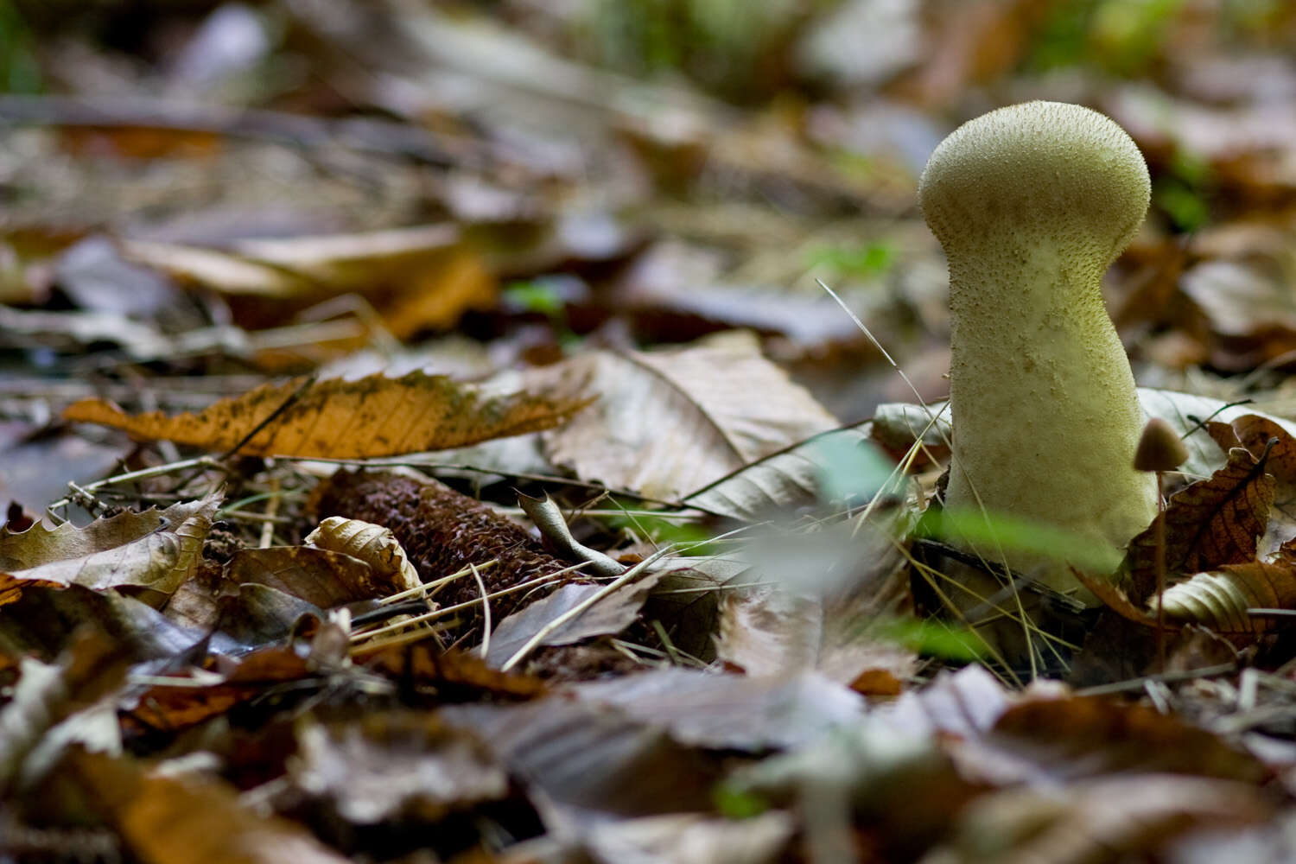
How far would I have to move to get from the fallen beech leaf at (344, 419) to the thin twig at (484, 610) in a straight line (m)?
0.086 m
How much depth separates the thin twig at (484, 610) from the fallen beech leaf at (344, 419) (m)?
0.067 m
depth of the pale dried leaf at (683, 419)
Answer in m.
0.431 m
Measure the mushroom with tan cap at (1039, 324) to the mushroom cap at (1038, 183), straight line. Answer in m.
0.027 m
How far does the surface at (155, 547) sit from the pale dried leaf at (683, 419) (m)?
0.141 m
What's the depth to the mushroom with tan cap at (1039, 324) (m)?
0.330 m
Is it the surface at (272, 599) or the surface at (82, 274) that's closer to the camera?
The surface at (272, 599)
